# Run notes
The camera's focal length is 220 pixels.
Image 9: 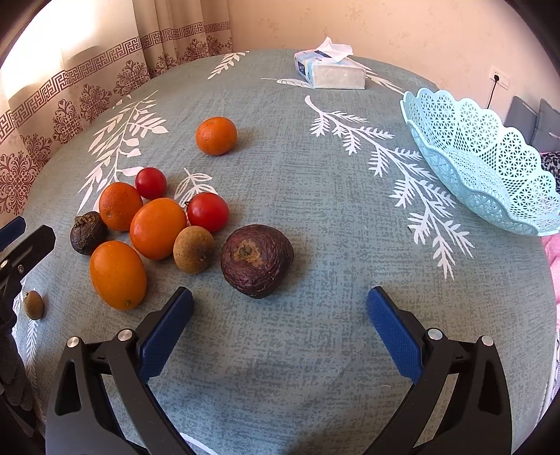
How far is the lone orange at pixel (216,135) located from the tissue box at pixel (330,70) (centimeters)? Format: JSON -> {"estimate_cm": 22.4}
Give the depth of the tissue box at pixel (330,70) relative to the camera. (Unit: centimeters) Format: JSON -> {"estimate_cm": 25.4}
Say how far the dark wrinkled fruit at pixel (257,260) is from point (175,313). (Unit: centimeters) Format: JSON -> {"estimate_cm": 4.7}
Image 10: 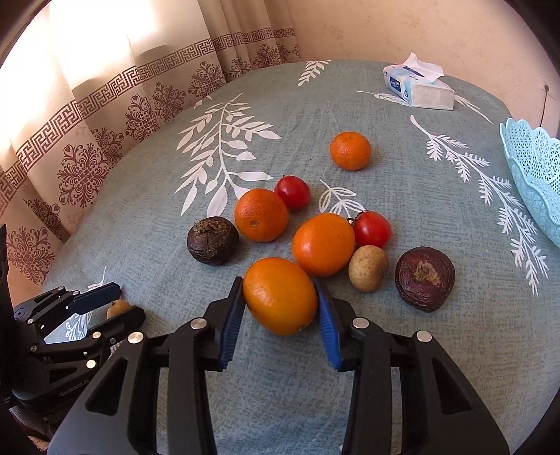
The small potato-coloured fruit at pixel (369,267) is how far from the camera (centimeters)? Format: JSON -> {"estimate_cm": 11.2}
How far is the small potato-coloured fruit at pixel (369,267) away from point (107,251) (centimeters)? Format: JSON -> {"estimate_cm": 27.0}
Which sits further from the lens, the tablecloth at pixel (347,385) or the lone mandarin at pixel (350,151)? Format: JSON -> {"estimate": "lone mandarin"}
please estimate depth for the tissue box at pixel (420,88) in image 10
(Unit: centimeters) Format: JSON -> {"estimate_cm": 22.2}
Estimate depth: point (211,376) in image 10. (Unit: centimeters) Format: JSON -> {"estimate_cm": 10.8}
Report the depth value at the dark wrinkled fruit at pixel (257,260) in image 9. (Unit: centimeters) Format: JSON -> {"estimate_cm": 10.5}
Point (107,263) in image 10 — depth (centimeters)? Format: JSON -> {"estimate_cm": 18.8}
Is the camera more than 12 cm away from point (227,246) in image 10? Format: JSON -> {"estimate": true}
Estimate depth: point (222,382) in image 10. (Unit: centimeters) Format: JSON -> {"estimate_cm": 10.4}
